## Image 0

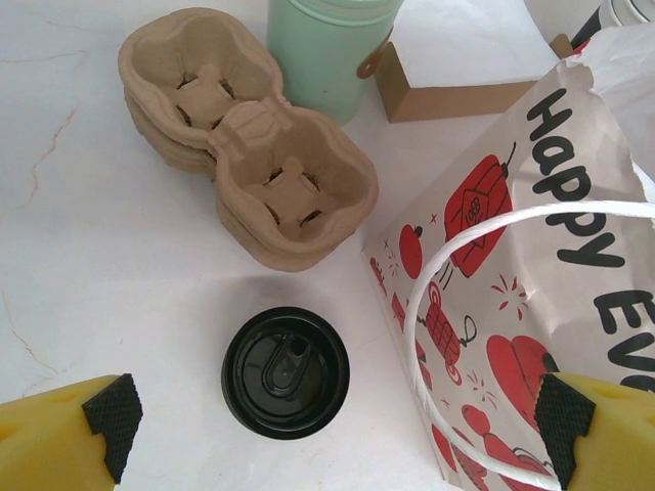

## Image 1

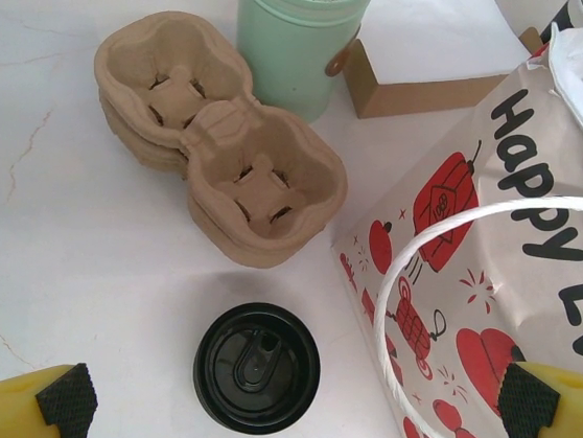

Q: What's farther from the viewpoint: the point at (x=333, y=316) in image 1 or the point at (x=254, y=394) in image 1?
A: The point at (x=333, y=316) in image 1
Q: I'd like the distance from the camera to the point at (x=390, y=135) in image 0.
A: 0.427 metres
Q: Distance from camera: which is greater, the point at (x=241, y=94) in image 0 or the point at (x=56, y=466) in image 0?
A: The point at (x=241, y=94) in image 0
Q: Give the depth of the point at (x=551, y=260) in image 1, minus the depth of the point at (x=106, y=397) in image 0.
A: 0.058 metres
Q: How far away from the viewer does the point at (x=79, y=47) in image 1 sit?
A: 0.418 metres
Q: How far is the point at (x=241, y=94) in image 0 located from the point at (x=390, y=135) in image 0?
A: 0.167 metres
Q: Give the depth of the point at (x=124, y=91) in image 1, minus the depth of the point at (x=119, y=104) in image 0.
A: -0.082 metres
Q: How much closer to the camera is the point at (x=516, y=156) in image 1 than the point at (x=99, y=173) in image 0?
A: 0.203 metres
